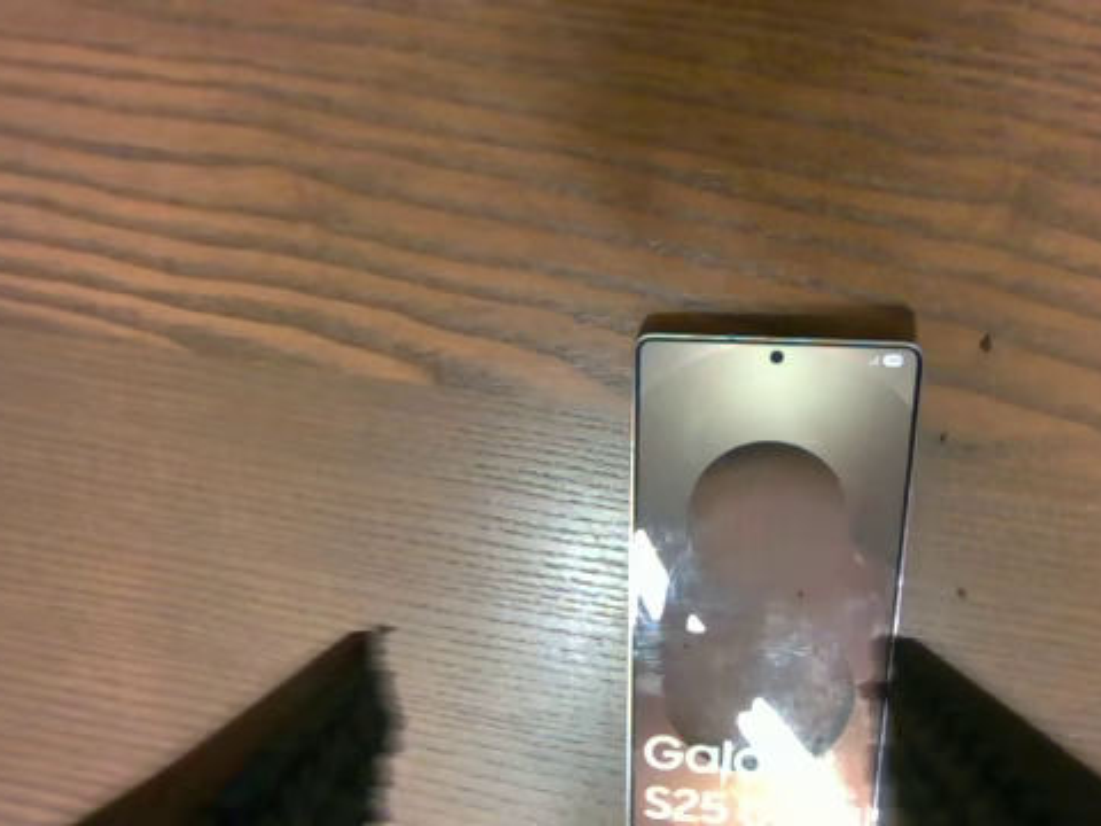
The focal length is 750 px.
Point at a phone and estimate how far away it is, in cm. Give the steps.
Position in the image: (771, 416)
Opposite edges: (631, 579), (897, 587)
Size in the image = sqrt((897 - 631)**2 + (587 - 579)**2) = 266 px
Real size ~ 7.9 cm
Distance from the camera = focal length * real size / size in the image = 750 * 7.9 / 266 = 22.3 cm
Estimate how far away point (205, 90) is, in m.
0.20
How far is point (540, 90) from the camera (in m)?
0.20
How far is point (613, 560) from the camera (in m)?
0.23
